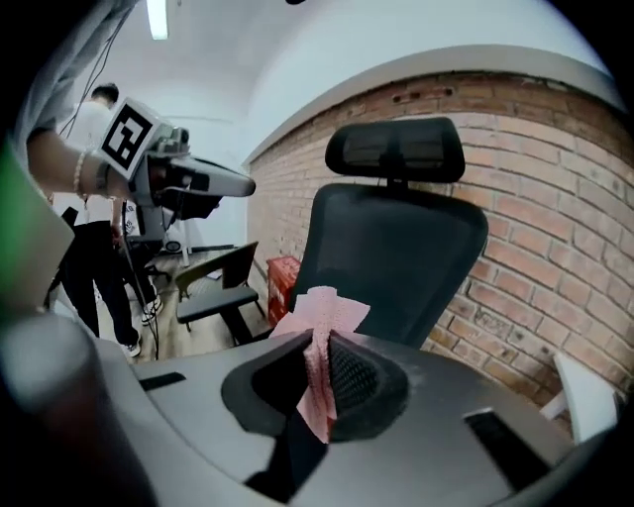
The surface at (x=352, y=164) sits 17.1 in from the camera.
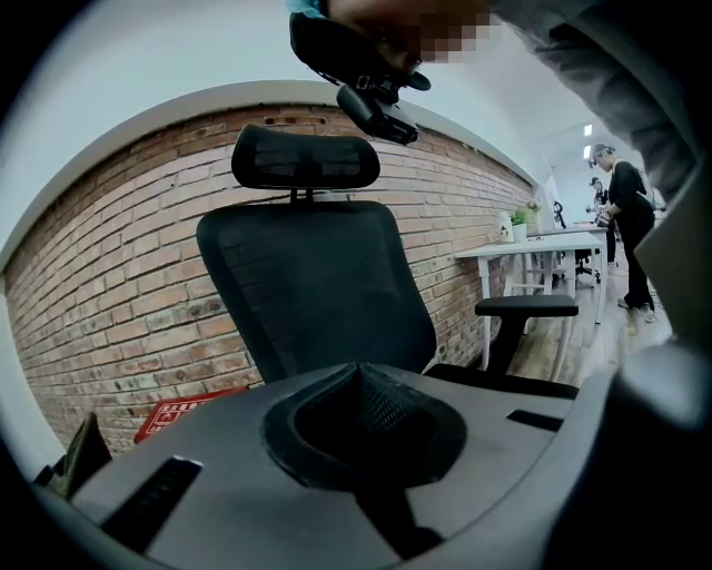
The surface at (x=431, y=286) sits 30.8 in from the camera.
